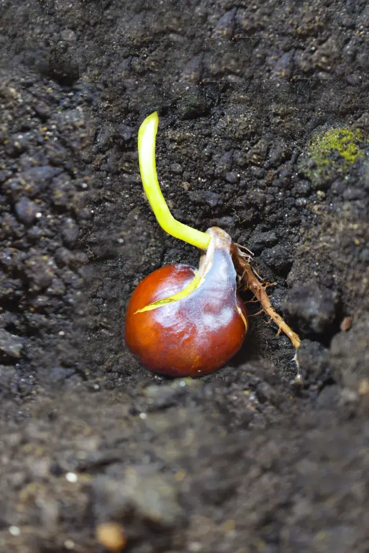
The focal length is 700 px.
Prompt: Planning a pinch grasp on the germinated chestnut at pixel (x=188, y=314): how wide is it in centimetres? Leave out the unit.
Response: 3.0

Prompt: how long the root at pixel (x=261, y=293) in real life
Report lengths in centimetres. Leave out the unit.
Response: 3.6

Prompt: What's the depth to the root at pixel (x=261, y=293) in centimetres? Leave out the unit.
Response: 19.4

Prompt: Using depth, how far is the germinated chestnut at pixel (x=188, y=314) from the curved stem at pixel (x=156, y=190) in centimetres? Leave out the unit.
Response: 3.4

